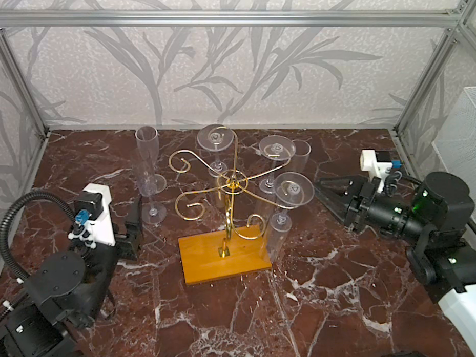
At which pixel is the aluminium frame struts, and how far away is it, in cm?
(4, 20), 96.0 cm
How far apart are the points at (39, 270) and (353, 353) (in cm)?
68.8
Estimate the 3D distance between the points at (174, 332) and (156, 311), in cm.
6.3
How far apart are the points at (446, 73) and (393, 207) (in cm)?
67.6
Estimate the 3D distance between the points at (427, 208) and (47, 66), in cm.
101.3
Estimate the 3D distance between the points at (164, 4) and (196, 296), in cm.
72.4
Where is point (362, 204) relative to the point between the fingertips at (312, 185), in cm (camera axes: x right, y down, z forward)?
5.2, 2.3, -8.8
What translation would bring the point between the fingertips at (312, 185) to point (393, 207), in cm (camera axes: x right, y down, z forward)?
10.7, 2.9, -7.6
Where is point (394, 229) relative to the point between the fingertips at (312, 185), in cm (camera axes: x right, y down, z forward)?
10.7, 6.4, -7.9
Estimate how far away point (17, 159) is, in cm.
113.7
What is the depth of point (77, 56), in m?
1.074
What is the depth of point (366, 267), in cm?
93.7
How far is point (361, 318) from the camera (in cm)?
85.4
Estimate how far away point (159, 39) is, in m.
1.034
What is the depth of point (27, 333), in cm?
47.7
